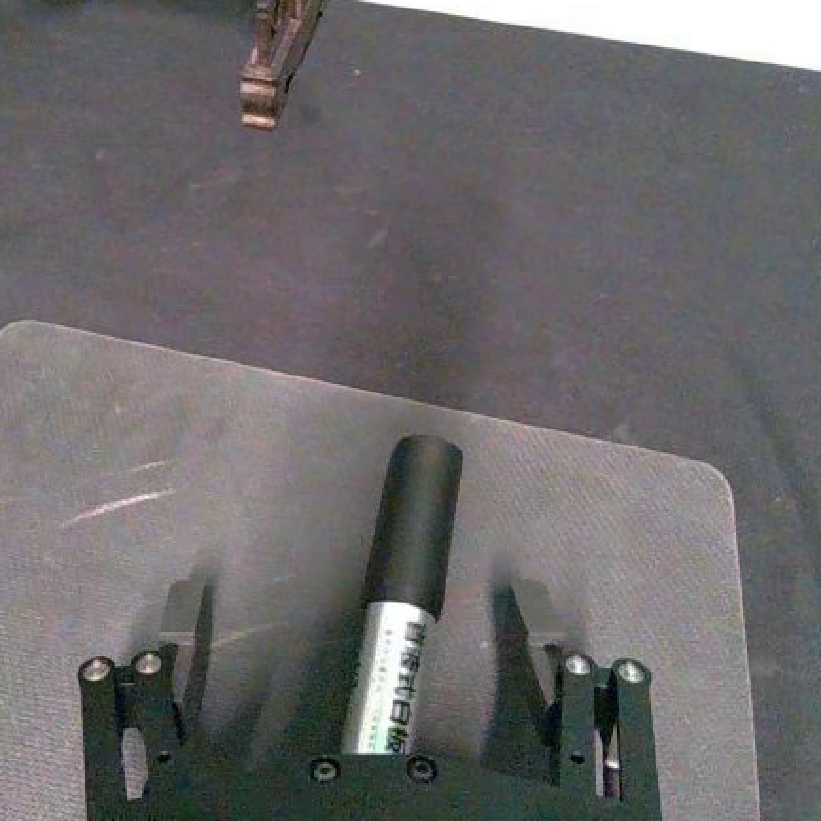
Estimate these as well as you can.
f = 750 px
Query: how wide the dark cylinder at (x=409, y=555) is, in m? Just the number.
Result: 0.019
